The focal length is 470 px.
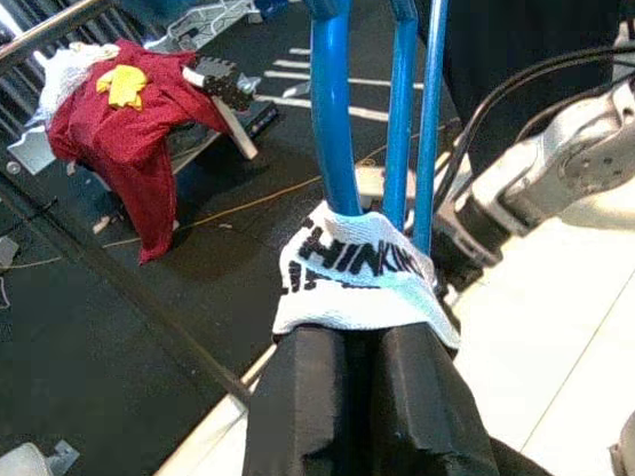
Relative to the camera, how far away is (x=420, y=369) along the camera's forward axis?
0.068 m

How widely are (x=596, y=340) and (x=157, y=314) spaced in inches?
32.53

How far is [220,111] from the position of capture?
4.777 feet

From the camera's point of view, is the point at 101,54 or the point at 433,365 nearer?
the point at 433,365

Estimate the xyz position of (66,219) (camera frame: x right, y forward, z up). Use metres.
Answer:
(-0.349, 0.641, 0.026)

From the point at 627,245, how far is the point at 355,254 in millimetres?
1124

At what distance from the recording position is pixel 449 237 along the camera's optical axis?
0.357 metres

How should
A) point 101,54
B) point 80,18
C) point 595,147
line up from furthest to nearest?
point 101,54
point 80,18
point 595,147

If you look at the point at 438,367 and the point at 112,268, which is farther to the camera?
the point at 112,268

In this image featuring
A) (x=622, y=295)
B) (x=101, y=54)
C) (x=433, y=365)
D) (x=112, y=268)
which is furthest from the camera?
(x=101, y=54)

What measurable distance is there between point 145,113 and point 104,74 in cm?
30.1

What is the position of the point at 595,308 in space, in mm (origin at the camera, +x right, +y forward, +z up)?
(561, 946, -142)

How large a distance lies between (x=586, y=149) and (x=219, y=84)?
4.088 ft

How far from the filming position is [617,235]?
1021 mm

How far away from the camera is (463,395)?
0.228ft

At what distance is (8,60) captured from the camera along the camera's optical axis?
0.482 meters

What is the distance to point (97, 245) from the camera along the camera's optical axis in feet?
2.334

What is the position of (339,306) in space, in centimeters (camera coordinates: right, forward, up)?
(0.4, 7.9, -1.1)

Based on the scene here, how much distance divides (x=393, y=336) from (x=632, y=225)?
3.812ft

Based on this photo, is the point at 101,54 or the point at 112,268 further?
the point at 101,54

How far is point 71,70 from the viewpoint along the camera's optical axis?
1.678 m

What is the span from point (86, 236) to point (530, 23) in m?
0.797

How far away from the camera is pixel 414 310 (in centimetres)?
7.7
